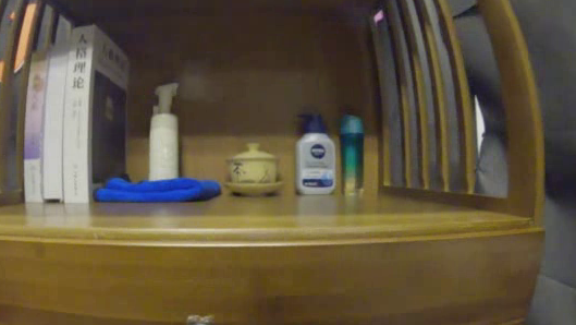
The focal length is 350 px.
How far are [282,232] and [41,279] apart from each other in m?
0.169

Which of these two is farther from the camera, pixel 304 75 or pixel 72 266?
pixel 304 75

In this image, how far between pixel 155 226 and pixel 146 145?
35.1 centimetres

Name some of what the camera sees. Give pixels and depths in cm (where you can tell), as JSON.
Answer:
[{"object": "small lidded pot", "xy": [254, 169], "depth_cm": 48.4}, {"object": "blue cloth", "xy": [159, 190], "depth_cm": 39.8}, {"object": "countertop", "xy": [389, 218]}, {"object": "white pump bottle", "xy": [164, 135], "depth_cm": 49.8}, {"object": "white lotion bottle", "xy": [316, 156], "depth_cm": 53.4}]

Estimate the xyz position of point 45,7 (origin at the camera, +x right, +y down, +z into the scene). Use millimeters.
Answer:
(-360, -306, 403)

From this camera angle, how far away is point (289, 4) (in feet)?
1.813

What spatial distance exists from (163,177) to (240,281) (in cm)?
33.3

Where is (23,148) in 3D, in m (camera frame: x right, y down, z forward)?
(-0.345, -0.033, 0.369)

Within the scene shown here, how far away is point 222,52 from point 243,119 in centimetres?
13.8

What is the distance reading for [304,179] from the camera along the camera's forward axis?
1.741 feet

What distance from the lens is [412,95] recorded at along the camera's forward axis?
0.461 metres

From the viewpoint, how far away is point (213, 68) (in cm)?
55.5

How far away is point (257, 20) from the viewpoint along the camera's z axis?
57.0cm

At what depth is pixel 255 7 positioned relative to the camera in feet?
1.828

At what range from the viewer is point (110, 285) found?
0.617 feet

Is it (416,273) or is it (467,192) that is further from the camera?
(467,192)

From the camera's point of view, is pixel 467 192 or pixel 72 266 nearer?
pixel 72 266

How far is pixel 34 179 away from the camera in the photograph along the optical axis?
36.8 cm
